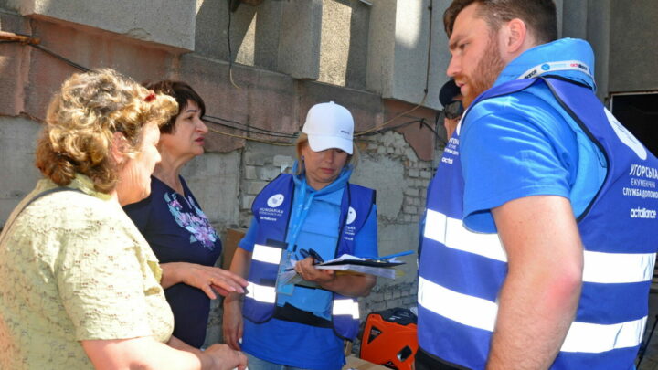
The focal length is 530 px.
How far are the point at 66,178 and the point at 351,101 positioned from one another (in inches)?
155

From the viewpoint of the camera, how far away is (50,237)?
121 cm

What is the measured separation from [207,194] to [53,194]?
8.51ft

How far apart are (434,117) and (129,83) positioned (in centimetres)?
489

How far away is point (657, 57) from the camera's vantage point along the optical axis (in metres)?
7.88

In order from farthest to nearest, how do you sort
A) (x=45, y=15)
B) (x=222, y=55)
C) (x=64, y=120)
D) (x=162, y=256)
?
(x=222, y=55), (x=45, y=15), (x=162, y=256), (x=64, y=120)

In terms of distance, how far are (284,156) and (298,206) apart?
1856 millimetres

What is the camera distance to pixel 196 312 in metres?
2.28

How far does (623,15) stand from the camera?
8227mm

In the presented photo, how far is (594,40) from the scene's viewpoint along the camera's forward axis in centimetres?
841

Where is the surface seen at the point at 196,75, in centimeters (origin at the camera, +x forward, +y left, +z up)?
(377, 94, 78)

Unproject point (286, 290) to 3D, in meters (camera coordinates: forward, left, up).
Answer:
(2.52, 0.20, -0.50)

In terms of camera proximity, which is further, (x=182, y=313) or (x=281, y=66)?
(x=281, y=66)

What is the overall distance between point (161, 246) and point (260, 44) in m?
2.79

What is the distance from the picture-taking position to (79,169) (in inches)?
54.8

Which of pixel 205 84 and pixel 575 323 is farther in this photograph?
pixel 205 84

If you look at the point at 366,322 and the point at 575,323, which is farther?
the point at 366,322

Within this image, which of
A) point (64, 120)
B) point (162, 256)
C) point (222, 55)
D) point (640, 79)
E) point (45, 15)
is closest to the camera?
point (64, 120)

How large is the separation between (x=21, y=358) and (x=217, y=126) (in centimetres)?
281

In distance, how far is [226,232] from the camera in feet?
13.1

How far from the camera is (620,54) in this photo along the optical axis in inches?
324

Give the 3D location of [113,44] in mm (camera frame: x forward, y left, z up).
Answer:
(3312, 1346, 880)

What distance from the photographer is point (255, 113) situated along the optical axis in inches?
166
